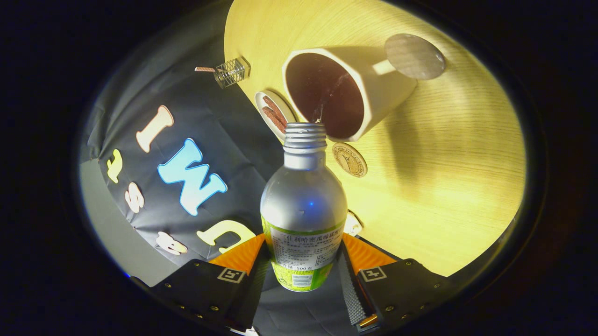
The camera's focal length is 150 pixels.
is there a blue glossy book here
nope
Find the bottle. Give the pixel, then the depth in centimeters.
column 303, row 210, 8.5 cm
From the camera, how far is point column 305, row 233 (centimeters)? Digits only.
8.7
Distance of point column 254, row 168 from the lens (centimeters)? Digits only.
68.3
